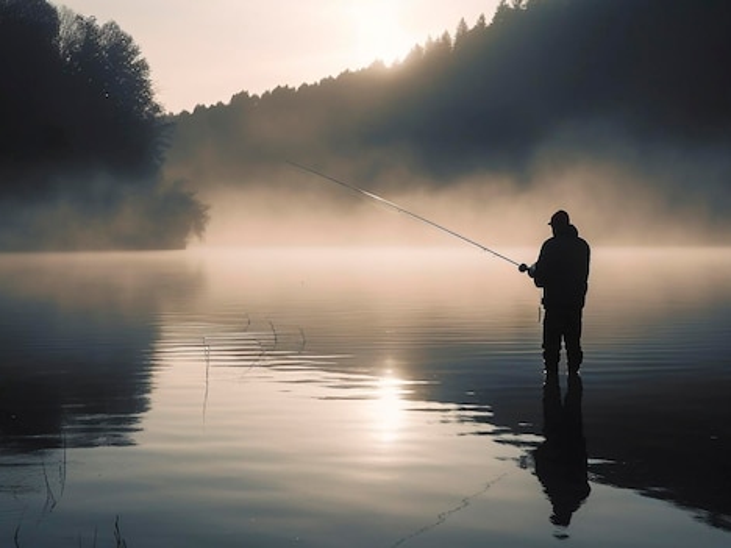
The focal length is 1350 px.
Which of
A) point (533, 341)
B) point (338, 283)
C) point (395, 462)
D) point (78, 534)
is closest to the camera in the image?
point (78, 534)

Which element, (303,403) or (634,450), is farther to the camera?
(303,403)

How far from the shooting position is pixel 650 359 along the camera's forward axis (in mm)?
23777

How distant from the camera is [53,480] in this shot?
478 inches

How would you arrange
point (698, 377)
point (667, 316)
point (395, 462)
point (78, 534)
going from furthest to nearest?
point (667, 316) → point (698, 377) → point (395, 462) → point (78, 534)

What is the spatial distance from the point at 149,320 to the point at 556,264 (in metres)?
16.8

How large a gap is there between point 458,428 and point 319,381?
516cm

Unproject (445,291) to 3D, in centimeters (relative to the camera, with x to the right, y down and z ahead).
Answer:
(319, 68, 5345)

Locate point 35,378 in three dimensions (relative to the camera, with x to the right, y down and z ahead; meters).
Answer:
(-5.19, 1.64, 21.14)

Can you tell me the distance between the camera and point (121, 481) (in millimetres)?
12057

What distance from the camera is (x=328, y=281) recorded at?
64.7 metres

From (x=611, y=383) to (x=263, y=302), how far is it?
25.6 meters

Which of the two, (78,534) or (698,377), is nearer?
(78,534)

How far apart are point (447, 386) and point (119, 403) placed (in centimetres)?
487

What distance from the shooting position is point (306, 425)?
1548cm

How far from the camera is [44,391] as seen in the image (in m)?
19.4

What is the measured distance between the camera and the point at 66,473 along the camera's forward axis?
12.5 metres

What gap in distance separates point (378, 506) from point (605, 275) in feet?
205

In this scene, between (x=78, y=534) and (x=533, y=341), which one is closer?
(x=78, y=534)

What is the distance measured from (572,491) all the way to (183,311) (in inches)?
1097

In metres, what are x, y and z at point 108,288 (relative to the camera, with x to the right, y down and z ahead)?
(-10.57, 0.58, 55.41)

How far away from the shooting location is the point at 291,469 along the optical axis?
1265 cm

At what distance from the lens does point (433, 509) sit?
35.6ft
